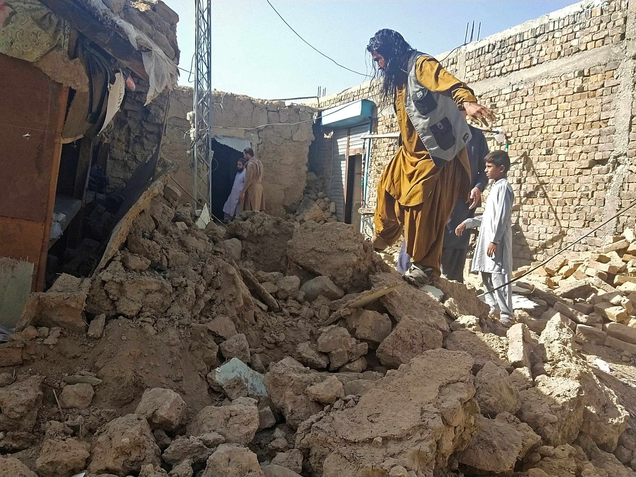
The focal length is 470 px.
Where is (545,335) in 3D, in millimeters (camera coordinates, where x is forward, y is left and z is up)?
(3367, -1622, -692)

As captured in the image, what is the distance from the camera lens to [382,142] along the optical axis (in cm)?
1018

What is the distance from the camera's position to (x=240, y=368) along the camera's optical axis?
8.44ft

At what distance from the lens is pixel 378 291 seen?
3.14 meters

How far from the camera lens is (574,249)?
6923mm

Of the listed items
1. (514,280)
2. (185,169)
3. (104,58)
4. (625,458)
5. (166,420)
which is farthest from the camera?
(185,169)

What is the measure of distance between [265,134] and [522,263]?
7053 mm

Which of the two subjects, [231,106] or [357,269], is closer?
[357,269]

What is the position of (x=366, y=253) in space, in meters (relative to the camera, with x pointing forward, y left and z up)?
(3.63, -0.37, -0.11)

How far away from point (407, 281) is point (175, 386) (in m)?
2.10

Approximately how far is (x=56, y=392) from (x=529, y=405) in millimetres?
2376

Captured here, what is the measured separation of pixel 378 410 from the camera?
205 centimetres

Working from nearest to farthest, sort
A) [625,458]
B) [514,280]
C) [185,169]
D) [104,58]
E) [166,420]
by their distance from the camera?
[166,420], [625,458], [104,58], [514,280], [185,169]

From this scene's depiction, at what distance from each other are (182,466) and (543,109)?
7296 millimetres

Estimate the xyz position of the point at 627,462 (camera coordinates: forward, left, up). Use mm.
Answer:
(2545, -1670, -1208)

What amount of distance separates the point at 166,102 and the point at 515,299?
501cm

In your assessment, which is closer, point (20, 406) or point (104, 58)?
point (20, 406)

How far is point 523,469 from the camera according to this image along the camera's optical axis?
2273 millimetres

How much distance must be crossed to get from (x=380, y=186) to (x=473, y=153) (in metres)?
1.04

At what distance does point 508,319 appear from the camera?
182 inches

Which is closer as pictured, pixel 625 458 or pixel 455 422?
pixel 455 422

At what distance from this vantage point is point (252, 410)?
2.06 m

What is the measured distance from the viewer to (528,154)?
741 cm
